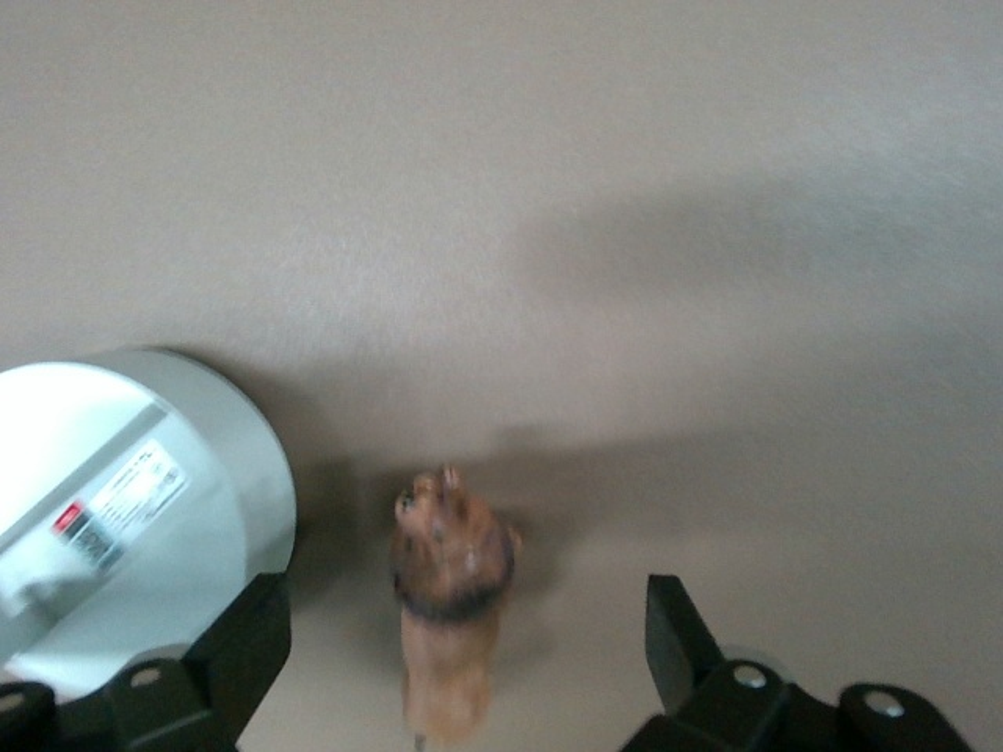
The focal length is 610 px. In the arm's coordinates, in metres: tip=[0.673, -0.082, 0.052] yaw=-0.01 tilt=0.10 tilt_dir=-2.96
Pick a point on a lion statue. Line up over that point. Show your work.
Lion statue: at (452, 596)
Going straight down, the gripper lands at: (468, 612)
Error right in the image ~ -0.002 m
Error up in the image ~ 0.011 m
Image right, in the arm's axes = (cos(yaw), sin(yaw)) = (cos(-0.01), sin(-0.01)) = (1.000, -0.010)
Image up, in the arm's axes = (-sin(yaw), cos(yaw)) = (0.010, 1.000)
Move = error right * image right + error up * image up = -0.002 * (1.000, -0.010) + 0.011 * (0.010, 1.000) = (-0.002, 0.011) m
Target = tip + move = (0.673, -0.082) + (-0.002, 0.011) = (0.671, -0.071) m
Distance to move = sqrt((-0.002)**2 + 0.011**2) = 0.011 m
Lined up before moving (within 0.02 m)? 0.011 < 0.02, so yes
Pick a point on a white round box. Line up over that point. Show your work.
White round box: at (141, 486)
Going straight down, the gripper lands at: (468, 612)
Error right in the image ~ -0.114 m
Error up in the image ~ 0.026 m
Image right, in the arm's axes = (cos(yaw), sin(yaw)) = (cos(-0.01), sin(-0.01)) = (1.000, -0.010)
Image up, in the arm's axes = (-sin(yaw), cos(yaw)) = (0.010, 1.000)
Move = error right * image right + error up * image up = -0.114 * (1.000, -0.010) + 0.026 * (0.010, 1.000) = (-0.114, 0.027) m
Target = tip + move = (0.673, -0.082) + (-0.114, 0.027) = (0.559, -0.055) m
Distance to move = sqrt((-0.114)**2 + 0.027**2) = 0.117 m
Lined up before moving (within 0.02 m)? 0.117 >= 0.02, so no
